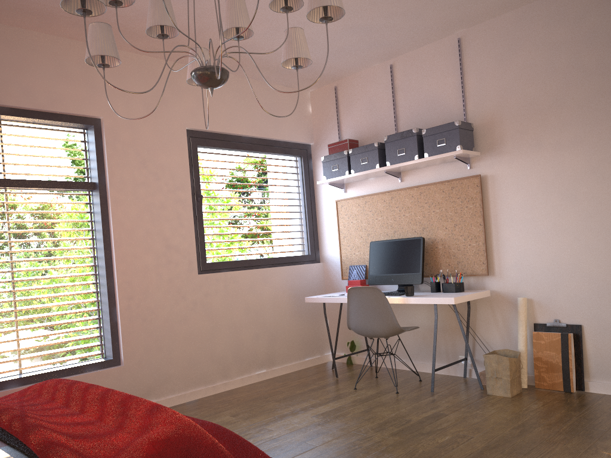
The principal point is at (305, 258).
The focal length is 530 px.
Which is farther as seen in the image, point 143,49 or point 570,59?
point 143,49

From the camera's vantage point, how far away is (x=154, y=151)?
4.39m

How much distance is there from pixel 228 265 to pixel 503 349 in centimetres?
248

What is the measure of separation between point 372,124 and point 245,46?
145 cm

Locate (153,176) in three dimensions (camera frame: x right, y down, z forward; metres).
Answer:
(-1.26, -0.68, 4.37)

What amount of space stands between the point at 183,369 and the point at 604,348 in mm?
3253

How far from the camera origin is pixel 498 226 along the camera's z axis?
4268 mm

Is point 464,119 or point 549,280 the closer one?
point 549,280

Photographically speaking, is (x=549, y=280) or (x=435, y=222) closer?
(x=549, y=280)

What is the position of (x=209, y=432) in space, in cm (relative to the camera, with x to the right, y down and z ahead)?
(-36, 65, 199)

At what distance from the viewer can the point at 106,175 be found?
13.5 ft

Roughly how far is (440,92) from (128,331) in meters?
3.28

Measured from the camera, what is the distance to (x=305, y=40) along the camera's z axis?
269 centimetres

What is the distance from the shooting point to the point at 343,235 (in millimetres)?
5407

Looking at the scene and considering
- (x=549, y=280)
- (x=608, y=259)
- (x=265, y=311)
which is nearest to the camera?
(x=608, y=259)

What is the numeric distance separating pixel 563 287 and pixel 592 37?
178 centimetres

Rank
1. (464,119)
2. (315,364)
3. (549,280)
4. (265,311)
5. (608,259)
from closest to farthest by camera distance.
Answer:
(608,259)
(549,280)
(464,119)
(265,311)
(315,364)

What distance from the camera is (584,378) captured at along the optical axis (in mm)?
3866

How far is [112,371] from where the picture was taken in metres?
4.05

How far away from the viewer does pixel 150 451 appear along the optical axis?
5.50 feet

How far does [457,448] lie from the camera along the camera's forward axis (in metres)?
2.97

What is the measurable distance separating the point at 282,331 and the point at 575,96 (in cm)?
322

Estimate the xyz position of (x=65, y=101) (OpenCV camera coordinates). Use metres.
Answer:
(-1.78, -1.16, 3.91)
